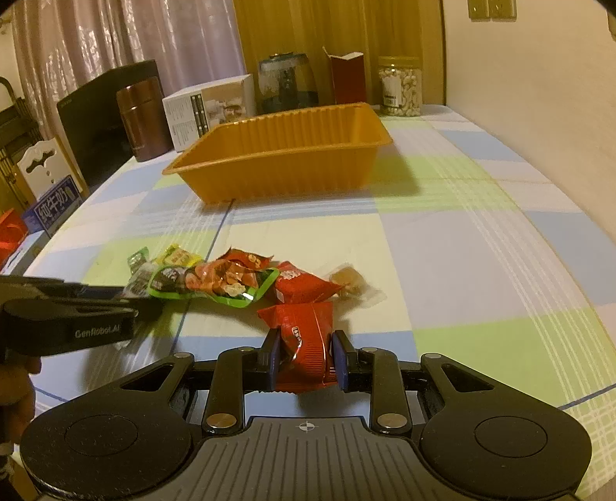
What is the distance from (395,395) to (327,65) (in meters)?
0.737

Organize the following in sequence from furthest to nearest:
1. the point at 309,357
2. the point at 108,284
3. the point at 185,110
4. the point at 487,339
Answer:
the point at 185,110
the point at 108,284
the point at 487,339
the point at 309,357

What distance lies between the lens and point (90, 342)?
0.393ft

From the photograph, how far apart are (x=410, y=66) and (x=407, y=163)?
1.017 ft

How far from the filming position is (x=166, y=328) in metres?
0.214

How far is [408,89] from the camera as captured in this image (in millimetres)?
538

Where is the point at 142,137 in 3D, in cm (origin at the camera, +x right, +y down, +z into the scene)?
(-38.6, -27.0, 57.0)

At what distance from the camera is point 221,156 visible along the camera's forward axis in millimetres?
459

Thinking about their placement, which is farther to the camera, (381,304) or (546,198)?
(546,198)

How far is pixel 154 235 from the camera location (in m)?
0.333

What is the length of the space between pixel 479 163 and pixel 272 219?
1.044 feet

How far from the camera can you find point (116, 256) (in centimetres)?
30.8

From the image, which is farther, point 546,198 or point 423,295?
point 546,198

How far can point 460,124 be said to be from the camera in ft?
1.710

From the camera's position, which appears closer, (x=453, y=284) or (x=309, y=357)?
(x=309, y=357)

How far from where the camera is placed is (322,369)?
0.118 metres

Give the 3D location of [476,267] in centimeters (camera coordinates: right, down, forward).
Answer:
(14.4, 1.2, 21.9)

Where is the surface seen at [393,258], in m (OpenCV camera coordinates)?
(0.073, 0.006, 0.242)

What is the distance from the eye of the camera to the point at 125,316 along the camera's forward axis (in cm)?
14.9

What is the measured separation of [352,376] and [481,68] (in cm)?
65.0

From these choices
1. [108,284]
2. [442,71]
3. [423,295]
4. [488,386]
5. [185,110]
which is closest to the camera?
[488,386]

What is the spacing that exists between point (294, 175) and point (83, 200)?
0.955 meters

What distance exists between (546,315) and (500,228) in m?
0.115
